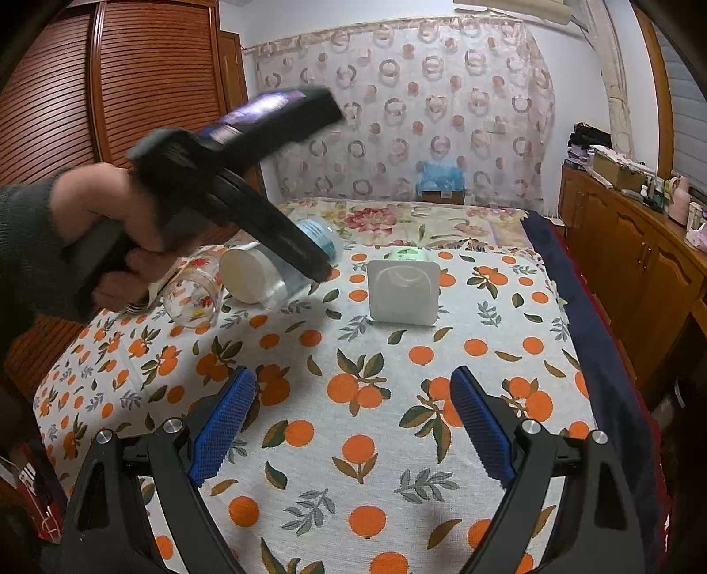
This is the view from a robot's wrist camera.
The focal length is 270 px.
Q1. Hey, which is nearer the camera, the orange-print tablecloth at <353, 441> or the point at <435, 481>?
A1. point at <435, 481>

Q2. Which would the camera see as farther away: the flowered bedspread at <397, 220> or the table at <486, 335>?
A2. flowered bedspread

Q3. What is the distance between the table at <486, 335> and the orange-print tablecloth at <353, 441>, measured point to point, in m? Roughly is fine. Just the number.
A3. 0.15

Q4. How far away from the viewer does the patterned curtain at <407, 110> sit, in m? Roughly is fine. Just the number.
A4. 1.62

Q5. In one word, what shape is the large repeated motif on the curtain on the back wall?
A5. Rings

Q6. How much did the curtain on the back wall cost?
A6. The photo doesn't show what the curtain cost, so I can't tell.

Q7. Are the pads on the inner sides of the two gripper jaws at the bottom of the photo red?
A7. No, they are blue.

